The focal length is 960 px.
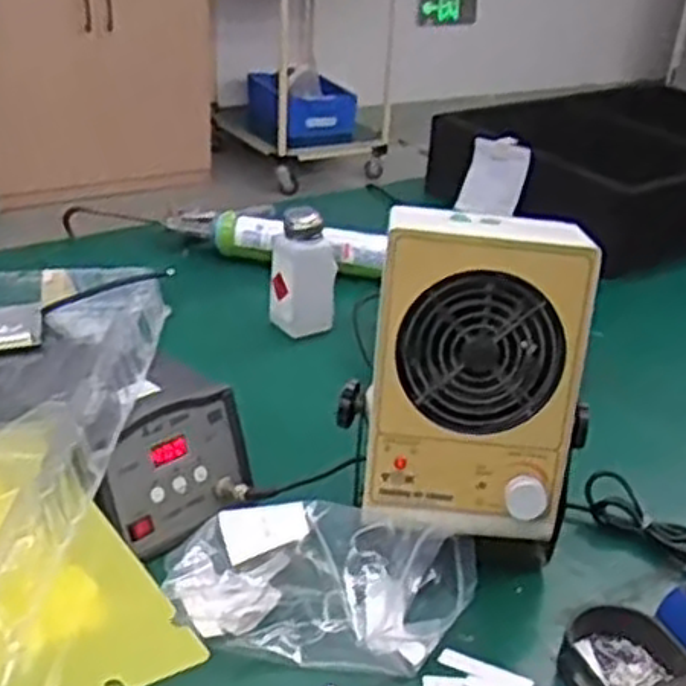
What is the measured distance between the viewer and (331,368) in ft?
3.294

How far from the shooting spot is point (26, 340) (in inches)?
29.60

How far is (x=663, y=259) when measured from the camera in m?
1.485

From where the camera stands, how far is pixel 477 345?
636 mm

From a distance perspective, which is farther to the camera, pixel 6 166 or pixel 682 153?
pixel 6 166

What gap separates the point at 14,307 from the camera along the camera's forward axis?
2.617 feet

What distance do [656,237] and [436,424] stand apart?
3.050 ft

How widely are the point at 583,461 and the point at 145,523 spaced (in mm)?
392

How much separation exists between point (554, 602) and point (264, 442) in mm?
416

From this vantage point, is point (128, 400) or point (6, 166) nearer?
point (128, 400)

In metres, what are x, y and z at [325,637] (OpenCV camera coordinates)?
(-0.012, 0.195, 0.616)

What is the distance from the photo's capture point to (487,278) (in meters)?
0.625

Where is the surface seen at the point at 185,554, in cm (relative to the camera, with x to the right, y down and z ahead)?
(-10.9, 14.7, 66.2)

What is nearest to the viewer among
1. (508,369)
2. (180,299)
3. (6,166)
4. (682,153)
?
(508,369)

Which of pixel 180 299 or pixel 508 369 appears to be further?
pixel 180 299

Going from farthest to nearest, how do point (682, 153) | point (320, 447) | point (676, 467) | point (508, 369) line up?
1. point (682, 153)
2. point (320, 447)
3. point (676, 467)
4. point (508, 369)

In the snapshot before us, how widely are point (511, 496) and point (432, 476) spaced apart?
57mm

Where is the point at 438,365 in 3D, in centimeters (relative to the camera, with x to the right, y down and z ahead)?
(6.4, 1.6, 64.3)

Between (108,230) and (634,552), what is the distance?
0.725m

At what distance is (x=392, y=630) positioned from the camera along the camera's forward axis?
0.616 meters

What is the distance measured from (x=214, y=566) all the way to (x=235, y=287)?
0.478 meters

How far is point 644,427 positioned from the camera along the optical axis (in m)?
0.848

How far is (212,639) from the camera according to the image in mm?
615
